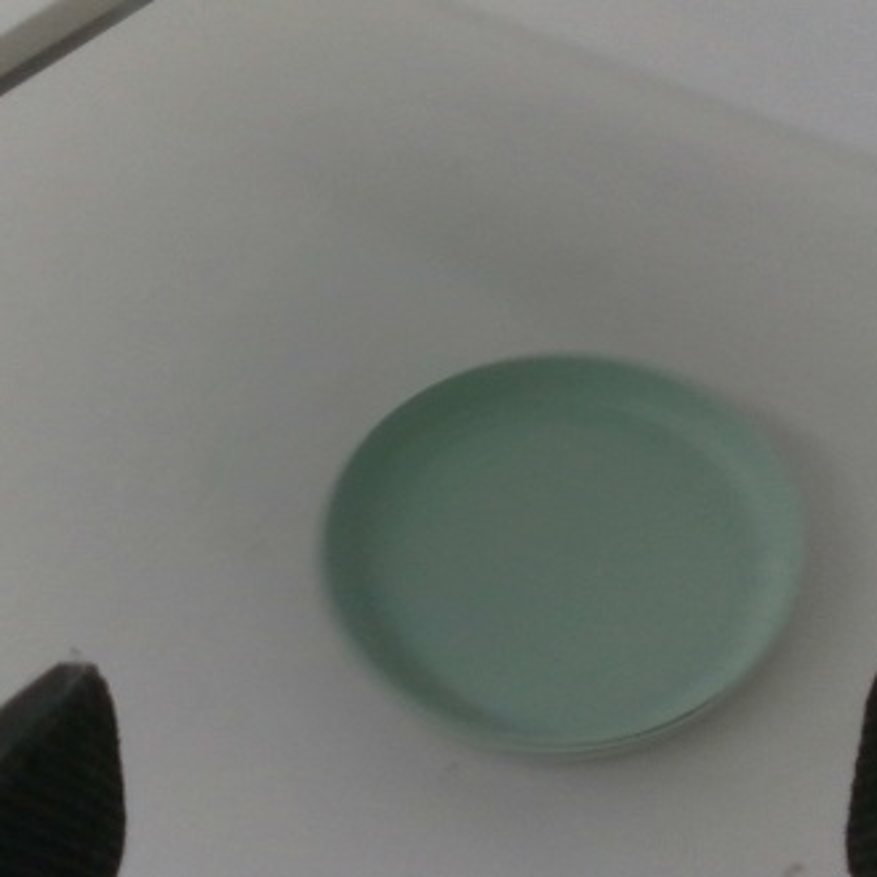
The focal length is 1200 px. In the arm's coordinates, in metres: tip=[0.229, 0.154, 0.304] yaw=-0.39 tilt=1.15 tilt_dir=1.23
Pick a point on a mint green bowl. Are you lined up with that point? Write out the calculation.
Mint green bowl: pixel (566, 550)
Where the gripper would land if it went straight down: below the picture
Error right in the picture ≈ 0.021 m
Error up in the picture ≈ 0.256 m
Picture right, in the arm's axes = (cos(yaw), sin(yaw)) = (cos(-0.39), sin(-0.39)) = (0.925, -0.380)
Picture up, in the arm's axes = (-sin(yaw), cos(yaw)) = (0.380, 0.925)
Move = error right · picture right + error up · picture up = 0.021 · (0.925, -0.380) + 0.256 · (0.380, 0.925) = (0.117, 0.229) m
New position = tip + move = (0.229, 0.154) + (0.117, 0.229) = (0.346, 0.383) m
Length of the move = √(0.117² + 0.229²) = 0.257 m
Lined up (within 0.02 m)? 0.257 ≥ 0.02, so no
